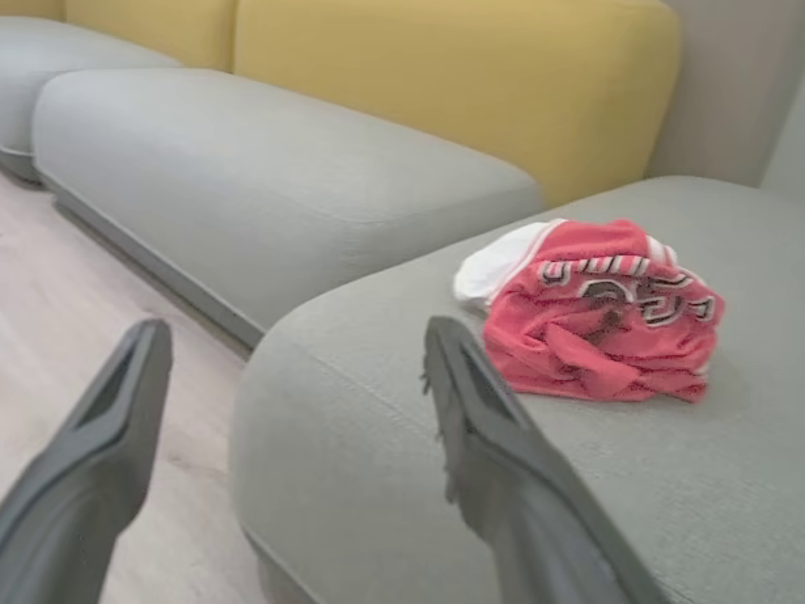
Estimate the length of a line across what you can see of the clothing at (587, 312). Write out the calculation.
Real size ≈ 14.1 cm
Edge pixels: (587, 398), (589, 224)
Apparent size = √((589 - 587)² + (398 - 224)²) = 174 px
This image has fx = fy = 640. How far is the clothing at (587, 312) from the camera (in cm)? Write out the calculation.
Depth = focal length × real size / apparent size = 640 × 14.1 / 174 = 51.9 cm
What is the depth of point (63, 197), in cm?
160.2
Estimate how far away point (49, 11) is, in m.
2.659
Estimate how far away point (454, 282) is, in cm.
67.9
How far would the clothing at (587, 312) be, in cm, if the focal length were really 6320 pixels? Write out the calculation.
Depth = focal length × real size / apparent size = 6320 × 14.1 / 174 = 512.1 cm
